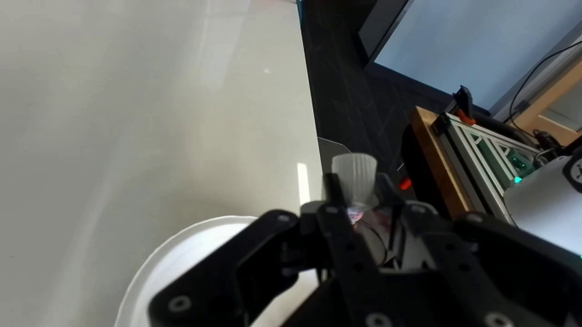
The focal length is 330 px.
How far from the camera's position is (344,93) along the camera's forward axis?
2445mm

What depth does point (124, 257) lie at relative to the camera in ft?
0.81

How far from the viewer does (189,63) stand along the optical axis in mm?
444

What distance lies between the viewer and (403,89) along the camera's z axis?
2952 mm

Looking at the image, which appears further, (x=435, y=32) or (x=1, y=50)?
(x=435, y=32)

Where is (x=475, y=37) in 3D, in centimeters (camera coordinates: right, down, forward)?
(138.5, -97.6, 254.2)

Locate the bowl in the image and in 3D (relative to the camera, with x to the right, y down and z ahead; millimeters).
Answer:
(136,283), at (-88, 67, 188)

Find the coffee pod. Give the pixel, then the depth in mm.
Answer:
(354,174), 158 mm

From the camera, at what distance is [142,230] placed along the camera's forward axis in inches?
10.43

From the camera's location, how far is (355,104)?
2.40 metres

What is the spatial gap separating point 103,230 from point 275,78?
337 millimetres

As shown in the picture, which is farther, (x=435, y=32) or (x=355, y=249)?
(x=435, y=32)

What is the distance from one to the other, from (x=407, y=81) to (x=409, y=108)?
294mm

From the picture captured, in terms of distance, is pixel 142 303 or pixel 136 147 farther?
pixel 136 147

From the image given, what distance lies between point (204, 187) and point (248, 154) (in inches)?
2.89

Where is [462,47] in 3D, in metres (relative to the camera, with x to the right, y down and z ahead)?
(1.318, -0.915, 2.607)

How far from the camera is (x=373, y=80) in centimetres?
280.4

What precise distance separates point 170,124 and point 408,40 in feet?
8.70

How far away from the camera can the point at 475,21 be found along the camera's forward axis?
2.46 metres
